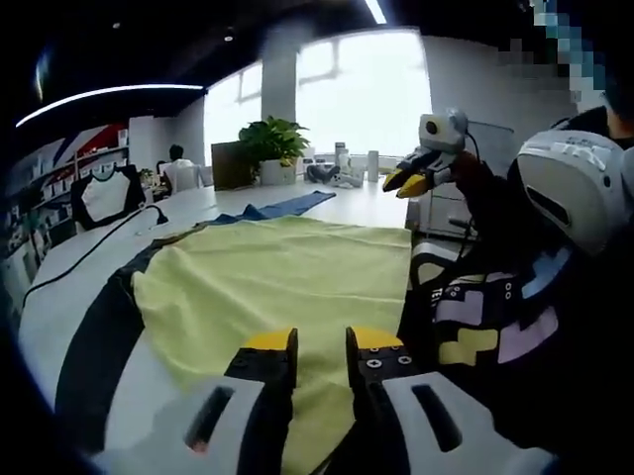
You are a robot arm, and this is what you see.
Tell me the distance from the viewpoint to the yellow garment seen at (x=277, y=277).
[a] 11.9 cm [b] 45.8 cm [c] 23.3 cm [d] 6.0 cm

[c] 23.3 cm

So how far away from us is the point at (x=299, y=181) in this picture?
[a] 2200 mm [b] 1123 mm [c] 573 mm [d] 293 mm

[b] 1123 mm

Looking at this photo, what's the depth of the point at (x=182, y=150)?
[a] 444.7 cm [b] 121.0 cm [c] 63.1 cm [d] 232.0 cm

[d] 232.0 cm

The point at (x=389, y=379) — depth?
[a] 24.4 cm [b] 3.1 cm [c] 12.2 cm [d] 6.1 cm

[d] 6.1 cm

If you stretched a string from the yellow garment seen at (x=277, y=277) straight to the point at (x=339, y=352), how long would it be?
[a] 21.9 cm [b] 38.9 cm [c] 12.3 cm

[c] 12.3 cm

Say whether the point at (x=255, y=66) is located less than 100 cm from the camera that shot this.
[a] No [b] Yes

[a] No

